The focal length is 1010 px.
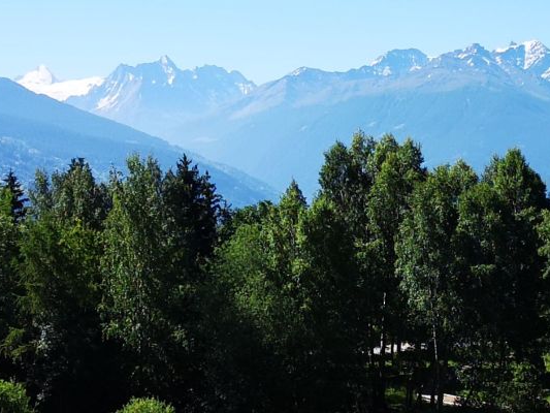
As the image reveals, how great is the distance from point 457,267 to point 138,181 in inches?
756

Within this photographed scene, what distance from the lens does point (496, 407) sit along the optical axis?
145 ft

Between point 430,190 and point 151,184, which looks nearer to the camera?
point 430,190

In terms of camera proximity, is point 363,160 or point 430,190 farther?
point 363,160

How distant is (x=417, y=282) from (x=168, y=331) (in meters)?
10.1

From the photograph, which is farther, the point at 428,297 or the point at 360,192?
the point at 360,192

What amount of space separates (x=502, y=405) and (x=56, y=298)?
19.3 m

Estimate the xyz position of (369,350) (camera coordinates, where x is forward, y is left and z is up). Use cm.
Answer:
(4604, -440, -660)

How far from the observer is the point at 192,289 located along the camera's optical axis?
39.8m

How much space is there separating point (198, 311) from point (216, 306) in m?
0.86

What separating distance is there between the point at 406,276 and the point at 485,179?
44.6ft

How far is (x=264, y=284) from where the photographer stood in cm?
4132

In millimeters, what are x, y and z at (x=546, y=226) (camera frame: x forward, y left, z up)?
(39755, -10932, -813)

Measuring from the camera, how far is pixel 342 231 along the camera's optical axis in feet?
142

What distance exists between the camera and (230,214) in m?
74.5

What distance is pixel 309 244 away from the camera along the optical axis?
4199cm

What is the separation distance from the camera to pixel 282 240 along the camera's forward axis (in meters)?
43.9

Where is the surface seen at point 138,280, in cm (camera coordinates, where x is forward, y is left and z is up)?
(3969, 518, -285)

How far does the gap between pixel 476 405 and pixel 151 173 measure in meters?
22.5

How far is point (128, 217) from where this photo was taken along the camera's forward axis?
40011mm

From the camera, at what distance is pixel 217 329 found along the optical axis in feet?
127
